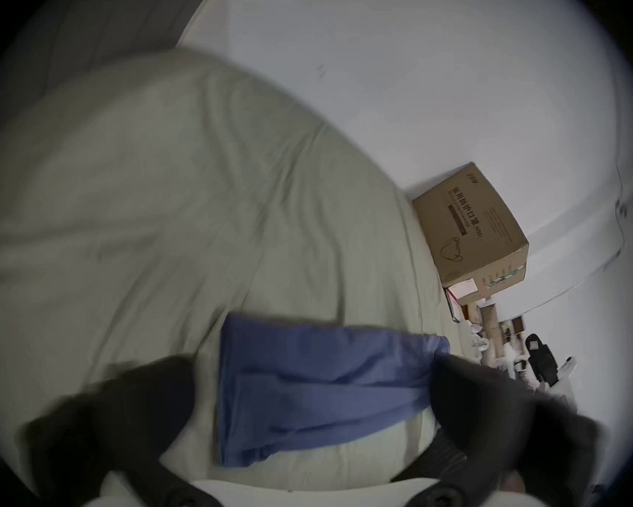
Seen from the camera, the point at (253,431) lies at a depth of 0.14 m.
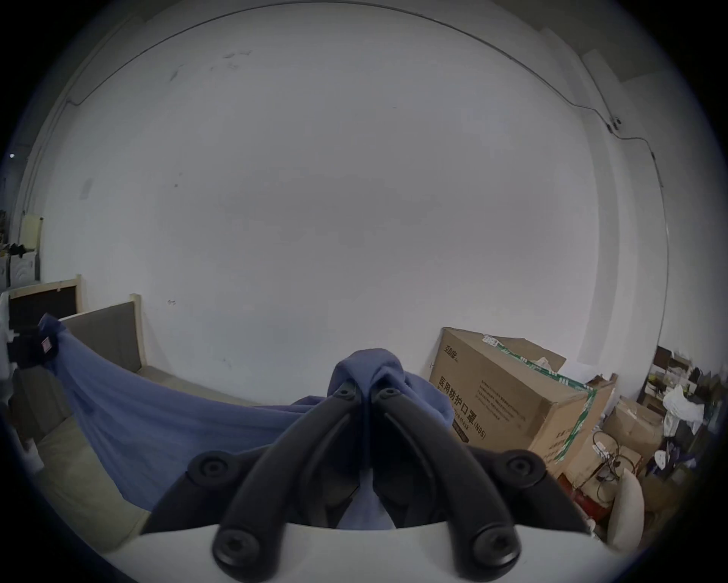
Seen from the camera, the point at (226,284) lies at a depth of 0.78 m.
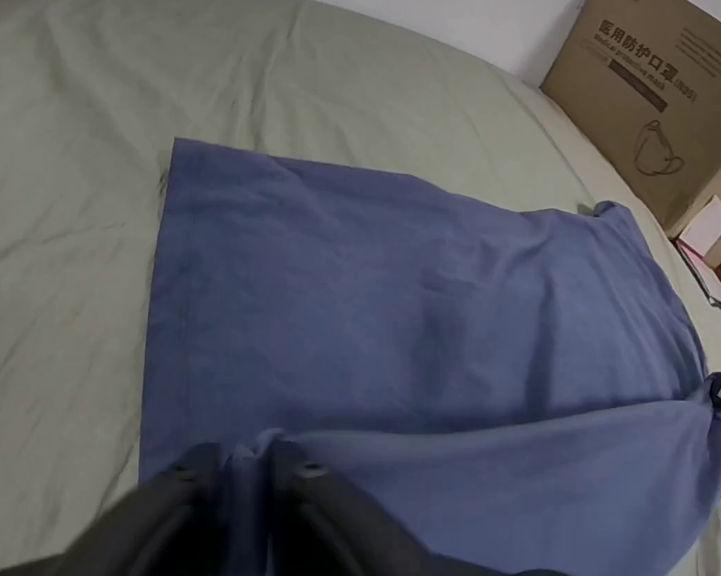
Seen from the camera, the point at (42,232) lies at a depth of 0.16 m.
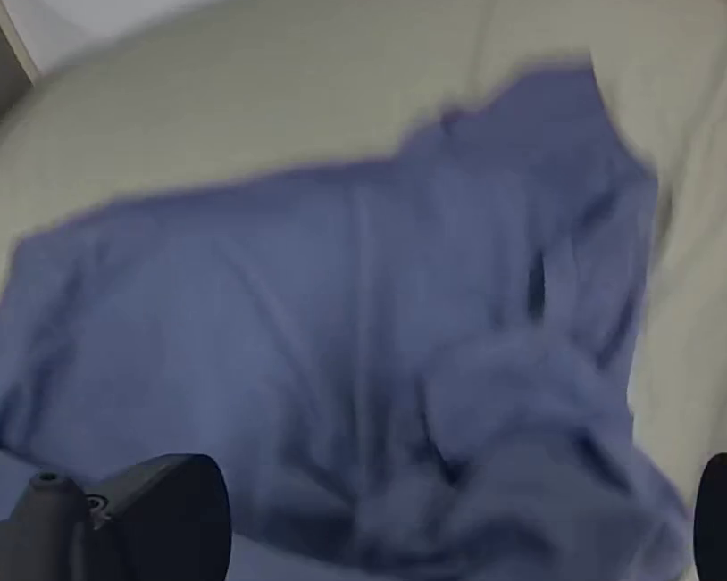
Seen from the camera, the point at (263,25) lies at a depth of 0.75 m.
